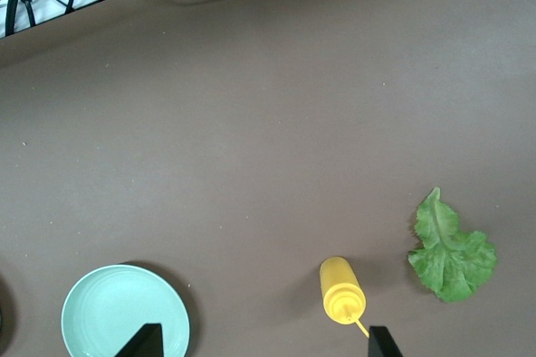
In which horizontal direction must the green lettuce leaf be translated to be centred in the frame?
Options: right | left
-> left
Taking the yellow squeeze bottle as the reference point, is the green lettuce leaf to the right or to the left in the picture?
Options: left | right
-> right
